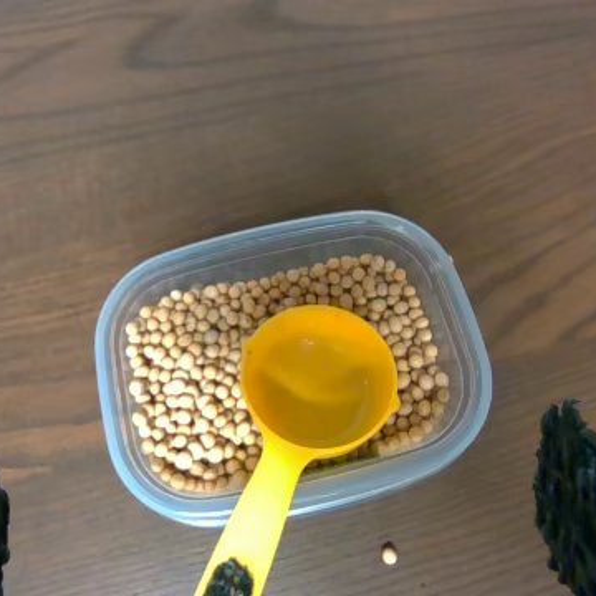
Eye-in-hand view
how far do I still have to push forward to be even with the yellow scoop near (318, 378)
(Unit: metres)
0.125 m
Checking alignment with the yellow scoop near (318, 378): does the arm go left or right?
right
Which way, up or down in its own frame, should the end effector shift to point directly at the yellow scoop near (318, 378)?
down
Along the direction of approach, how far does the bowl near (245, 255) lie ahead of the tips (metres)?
0.161 m
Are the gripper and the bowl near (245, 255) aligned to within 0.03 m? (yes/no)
yes
